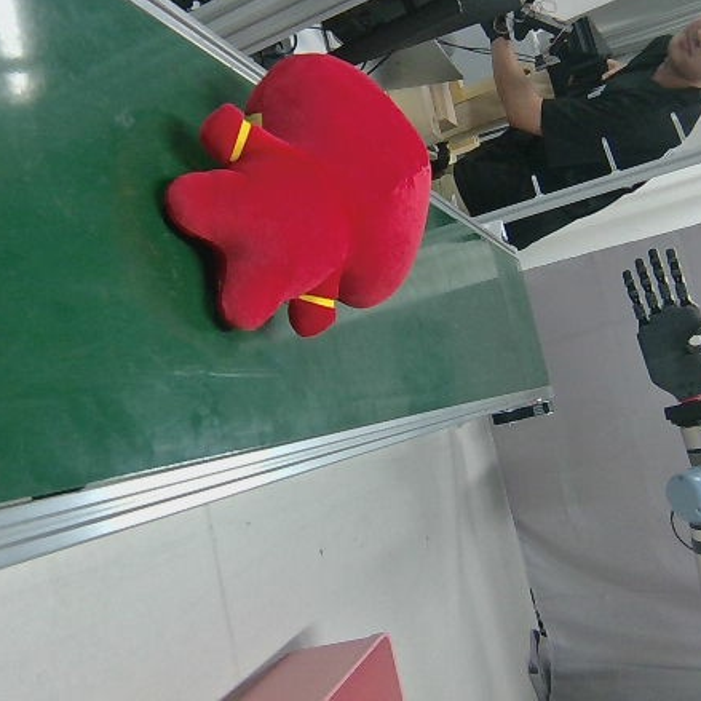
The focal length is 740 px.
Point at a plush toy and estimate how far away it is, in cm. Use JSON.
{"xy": [280, 237], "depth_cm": 39.1}
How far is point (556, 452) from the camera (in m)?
1.710
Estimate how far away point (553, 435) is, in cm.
171.5
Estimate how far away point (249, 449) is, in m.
0.397
